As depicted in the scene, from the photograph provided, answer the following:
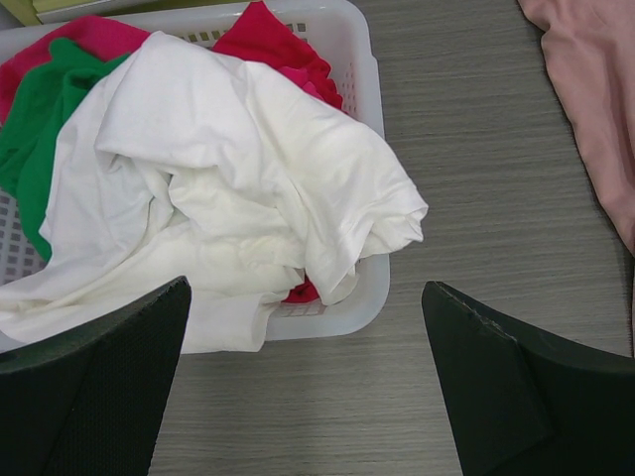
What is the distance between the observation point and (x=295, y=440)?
0.329 meters

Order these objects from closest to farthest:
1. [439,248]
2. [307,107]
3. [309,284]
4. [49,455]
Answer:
1. [49,455]
2. [307,107]
3. [309,284]
4. [439,248]

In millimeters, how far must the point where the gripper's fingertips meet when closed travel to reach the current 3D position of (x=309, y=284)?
153

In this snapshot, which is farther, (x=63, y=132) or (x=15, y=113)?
(x=15, y=113)

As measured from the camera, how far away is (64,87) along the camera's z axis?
0.872 ft

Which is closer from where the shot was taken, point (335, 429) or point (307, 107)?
point (307, 107)

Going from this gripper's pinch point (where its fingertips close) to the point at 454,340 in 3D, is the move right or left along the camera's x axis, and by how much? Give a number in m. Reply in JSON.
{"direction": "right", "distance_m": 0.045}

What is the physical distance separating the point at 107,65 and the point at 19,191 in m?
0.125

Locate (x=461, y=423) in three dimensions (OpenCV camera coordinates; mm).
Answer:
(43, 55, 115)

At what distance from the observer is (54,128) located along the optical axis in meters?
0.286

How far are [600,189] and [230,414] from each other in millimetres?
389

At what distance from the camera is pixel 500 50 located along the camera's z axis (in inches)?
15.92

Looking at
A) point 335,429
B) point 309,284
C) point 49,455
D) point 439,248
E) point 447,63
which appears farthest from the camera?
point 447,63

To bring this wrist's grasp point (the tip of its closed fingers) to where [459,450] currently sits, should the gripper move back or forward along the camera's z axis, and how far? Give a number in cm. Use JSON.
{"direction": "back", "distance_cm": 3.3}

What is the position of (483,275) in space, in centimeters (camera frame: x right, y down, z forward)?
(14.9, 3.2, 35.0)

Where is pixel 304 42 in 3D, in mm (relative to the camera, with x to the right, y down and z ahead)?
(-12, -167, 326)

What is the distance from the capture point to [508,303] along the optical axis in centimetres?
34.3

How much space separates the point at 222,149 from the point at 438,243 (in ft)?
0.721

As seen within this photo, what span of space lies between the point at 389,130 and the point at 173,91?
0.225 m

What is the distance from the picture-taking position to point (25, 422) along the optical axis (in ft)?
0.209

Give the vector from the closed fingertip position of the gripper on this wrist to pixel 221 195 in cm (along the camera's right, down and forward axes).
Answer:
(-5.7, -4.6, 9.6)

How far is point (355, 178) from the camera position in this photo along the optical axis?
0.809 ft

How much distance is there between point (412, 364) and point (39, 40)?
0.419 m

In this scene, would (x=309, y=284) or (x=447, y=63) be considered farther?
(x=447, y=63)

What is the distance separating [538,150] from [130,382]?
0.400 meters

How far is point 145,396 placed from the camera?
0.110 metres

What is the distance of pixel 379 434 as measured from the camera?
325mm
